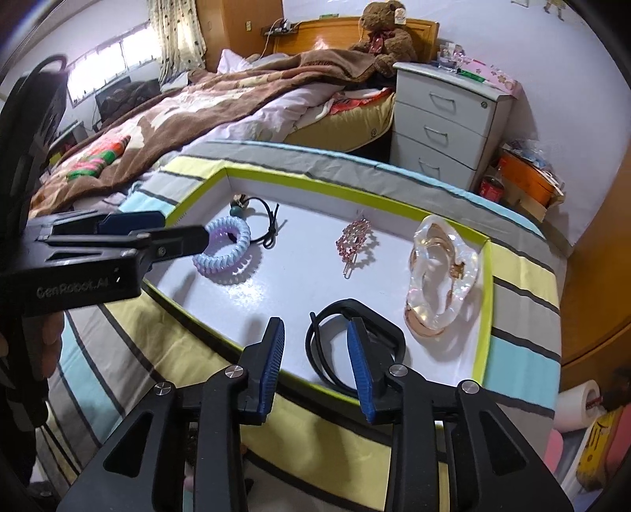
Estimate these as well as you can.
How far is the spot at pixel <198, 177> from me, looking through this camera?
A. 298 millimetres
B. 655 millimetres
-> A. 298 millimetres
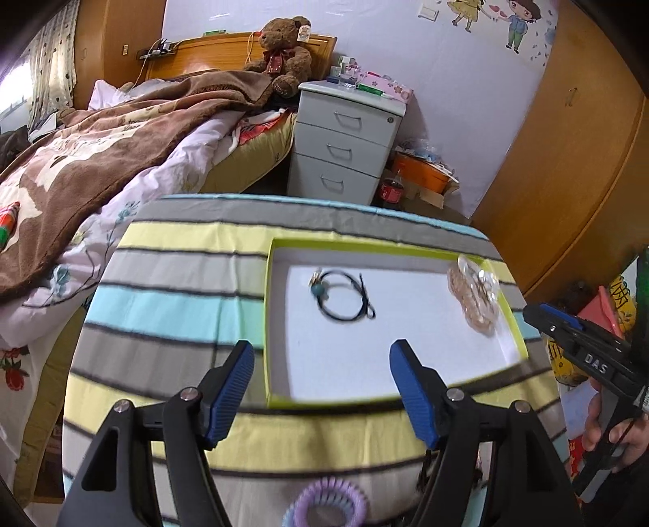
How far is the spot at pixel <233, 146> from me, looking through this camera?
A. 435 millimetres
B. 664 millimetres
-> B. 664 millimetres
